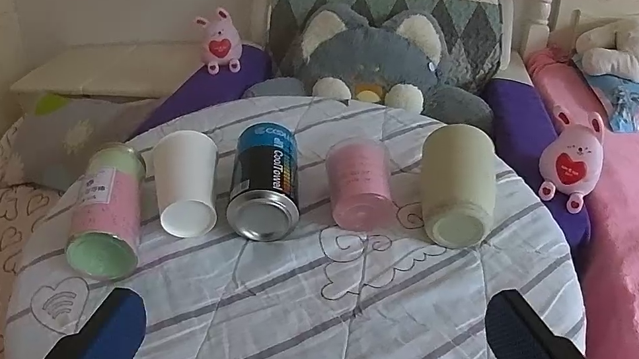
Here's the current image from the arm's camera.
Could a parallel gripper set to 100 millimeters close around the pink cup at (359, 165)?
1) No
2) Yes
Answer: 2
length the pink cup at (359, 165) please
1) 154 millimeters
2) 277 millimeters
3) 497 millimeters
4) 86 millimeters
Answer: 4
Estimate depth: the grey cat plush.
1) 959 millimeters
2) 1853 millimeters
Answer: 1
